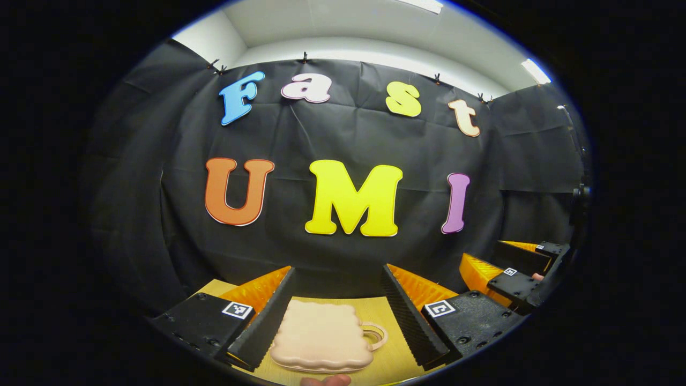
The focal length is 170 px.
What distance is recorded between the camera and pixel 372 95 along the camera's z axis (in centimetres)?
58.9

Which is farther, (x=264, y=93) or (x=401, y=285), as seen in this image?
(x=264, y=93)

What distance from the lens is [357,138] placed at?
586mm

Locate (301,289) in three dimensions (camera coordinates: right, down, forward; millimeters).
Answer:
(-158, 413, 547)

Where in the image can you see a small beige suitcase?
[321, 343]

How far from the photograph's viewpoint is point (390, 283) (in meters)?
0.11

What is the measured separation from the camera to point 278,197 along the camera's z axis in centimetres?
54.8

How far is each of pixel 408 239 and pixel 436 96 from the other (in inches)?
30.90

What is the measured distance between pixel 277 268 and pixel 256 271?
0.303ft

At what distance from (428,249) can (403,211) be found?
22.0cm

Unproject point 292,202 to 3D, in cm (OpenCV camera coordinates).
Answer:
(-16.8, 2.9, 55.3)

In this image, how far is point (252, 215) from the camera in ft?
1.75

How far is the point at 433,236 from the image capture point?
0.60m

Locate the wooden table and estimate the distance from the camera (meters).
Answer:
(375, 310), 0.510 meters

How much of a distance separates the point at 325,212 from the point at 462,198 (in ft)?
1.89

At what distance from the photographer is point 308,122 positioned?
0.56m

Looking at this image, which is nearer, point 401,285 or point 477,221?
point 401,285

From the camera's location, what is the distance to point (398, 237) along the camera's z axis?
0.58 meters
